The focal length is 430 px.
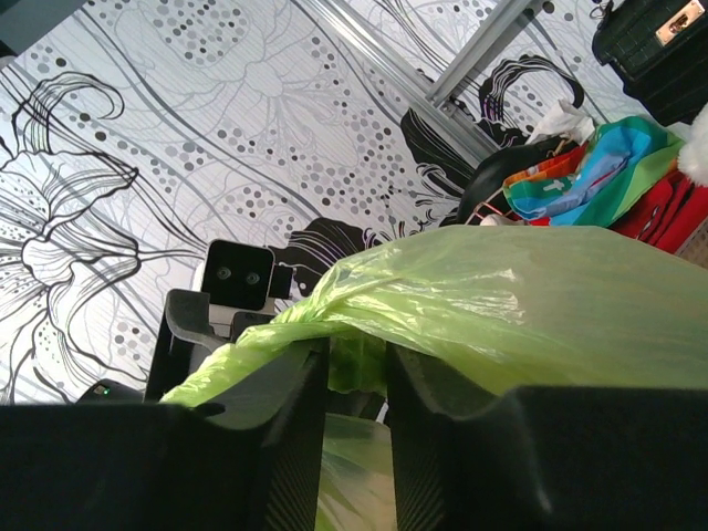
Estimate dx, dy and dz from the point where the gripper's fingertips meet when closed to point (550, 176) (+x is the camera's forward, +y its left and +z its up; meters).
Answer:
(0.491, -0.292, 0.161)

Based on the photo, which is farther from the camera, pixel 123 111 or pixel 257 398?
pixel 123 111

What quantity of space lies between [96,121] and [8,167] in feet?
0.472

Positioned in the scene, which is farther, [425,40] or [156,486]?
[425,40]

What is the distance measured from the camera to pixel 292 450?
70mm

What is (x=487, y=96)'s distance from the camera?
0.742 m

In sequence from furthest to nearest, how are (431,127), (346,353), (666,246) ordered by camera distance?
(431,127), (666,246), (346,353)

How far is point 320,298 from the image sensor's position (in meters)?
0.125

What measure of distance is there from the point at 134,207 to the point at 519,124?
0.660m

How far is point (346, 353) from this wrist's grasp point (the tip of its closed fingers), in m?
0.020

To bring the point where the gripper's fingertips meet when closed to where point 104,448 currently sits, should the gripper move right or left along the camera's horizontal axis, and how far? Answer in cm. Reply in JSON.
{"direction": "left", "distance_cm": 1.9}

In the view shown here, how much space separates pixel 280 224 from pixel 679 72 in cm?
57.2

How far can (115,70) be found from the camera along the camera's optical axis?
0.694 metres

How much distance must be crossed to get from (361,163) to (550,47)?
35.1 centimetres

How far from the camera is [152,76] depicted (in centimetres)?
70.9

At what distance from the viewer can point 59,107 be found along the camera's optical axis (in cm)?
66.7

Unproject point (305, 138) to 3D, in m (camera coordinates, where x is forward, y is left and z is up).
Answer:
(0.773, 0.090, 0.239)

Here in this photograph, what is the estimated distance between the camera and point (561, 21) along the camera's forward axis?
553 millimetres

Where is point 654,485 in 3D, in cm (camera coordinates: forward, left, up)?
(3.0, -2.1, -1.5)

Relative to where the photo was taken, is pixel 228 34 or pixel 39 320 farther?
pixel 228 34

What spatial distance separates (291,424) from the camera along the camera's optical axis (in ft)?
0.226

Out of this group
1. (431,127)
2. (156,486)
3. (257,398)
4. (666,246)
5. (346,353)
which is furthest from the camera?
(431,127)

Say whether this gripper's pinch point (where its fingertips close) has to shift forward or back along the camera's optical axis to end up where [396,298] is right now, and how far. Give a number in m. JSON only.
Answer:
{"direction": "back", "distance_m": 0.027}

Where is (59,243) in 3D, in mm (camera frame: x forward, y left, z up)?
(649, 453, 42)

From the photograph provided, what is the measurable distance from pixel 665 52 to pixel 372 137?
478 millimetres

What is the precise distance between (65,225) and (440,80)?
2.161 ft

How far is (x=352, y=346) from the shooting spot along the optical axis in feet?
0.427
